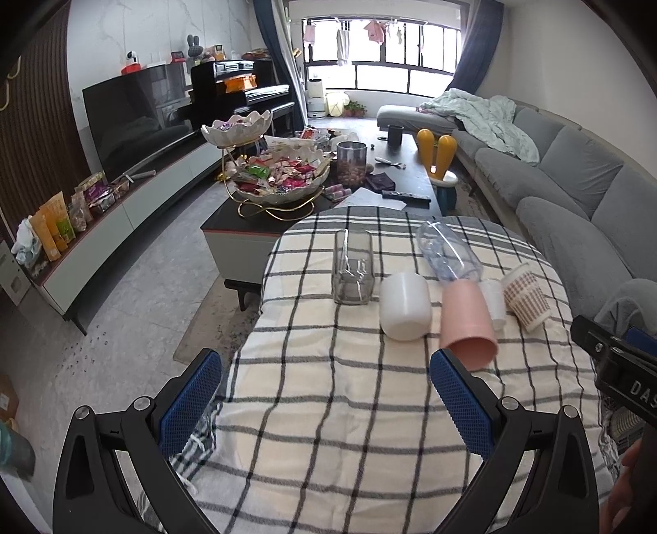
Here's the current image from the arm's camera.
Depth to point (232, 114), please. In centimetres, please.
The camera is 180.8 centimetres from point (232, 114).

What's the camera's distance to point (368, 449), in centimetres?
21.7 centimetres from the camera.

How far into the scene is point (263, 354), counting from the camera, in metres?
It's roughly 0.300 metres from the lens.

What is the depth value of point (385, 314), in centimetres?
About 29.0 centimetres from the camera.

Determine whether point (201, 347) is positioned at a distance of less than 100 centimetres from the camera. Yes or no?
yes

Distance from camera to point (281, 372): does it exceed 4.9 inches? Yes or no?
yes

